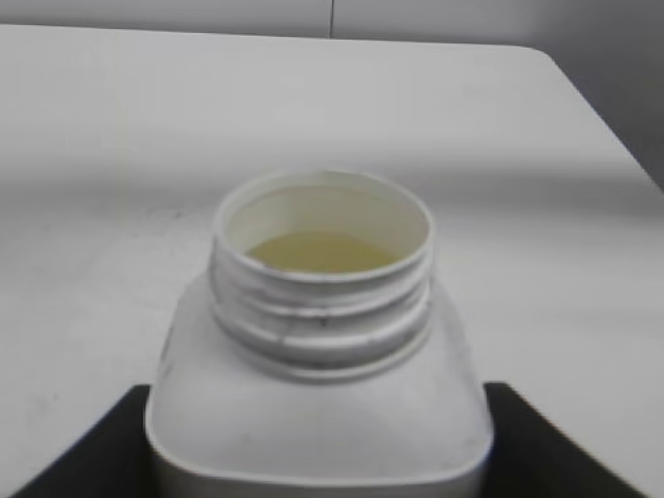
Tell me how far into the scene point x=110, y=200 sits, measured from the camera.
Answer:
roughly 33.5cm
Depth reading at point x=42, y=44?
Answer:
roughly 52.8cm
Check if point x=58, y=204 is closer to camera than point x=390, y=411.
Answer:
nope
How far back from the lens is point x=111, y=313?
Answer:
roughly 26.2cm
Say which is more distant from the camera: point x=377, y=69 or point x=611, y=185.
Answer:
point x=377, y=69
